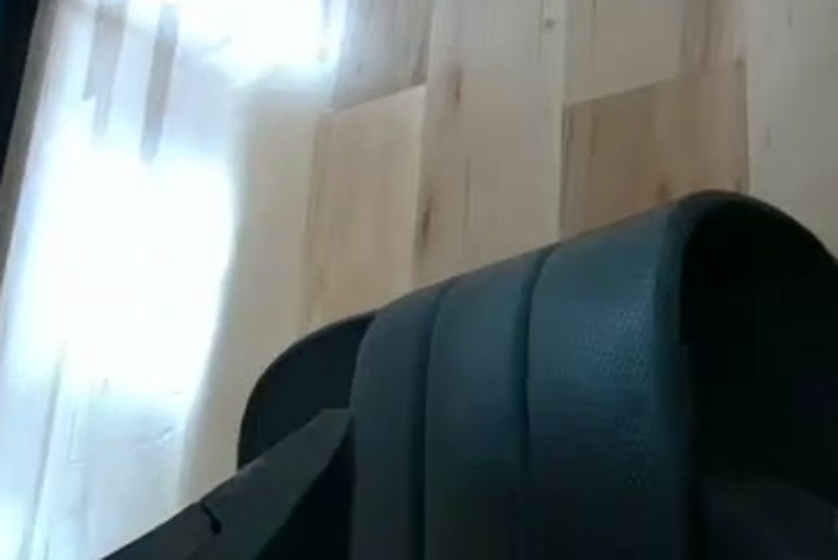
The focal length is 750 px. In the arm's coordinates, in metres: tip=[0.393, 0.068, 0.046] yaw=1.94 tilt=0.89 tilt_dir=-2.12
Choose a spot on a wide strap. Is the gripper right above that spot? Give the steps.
Wide strap: at (615, 429)
Going straight down, the gripper lands at: (504, 450)
Gap right in the picture ≈ 0.022 m
Gap up in the picture ≈ 0.000 m
Picture right, in the arm's axes = (cos(yaw), sin(yaw)) = (cos(1.94), sin(1.94)) = (-0.361, 0.933)
Picture up, in the arm's axes = (-sin(yaw), cos(yaw)) = (-0.933, -0.361)
Move = gap right × picture right + gap up × picture up = 0.022 × (-0.361, 0.933) + 0.000 × (-0.933, -0.361) = (-0.008, 0.021) m
Target = tip + move = (0.393, 0.068) + (-0.008, 0.021) = (0.385, 0.089) m
Length of the move = √((-0.008)² + 0.021²) = 0.022 m
Lined up (within 0.02 m)? 0.022 ≥ 0.02, so no
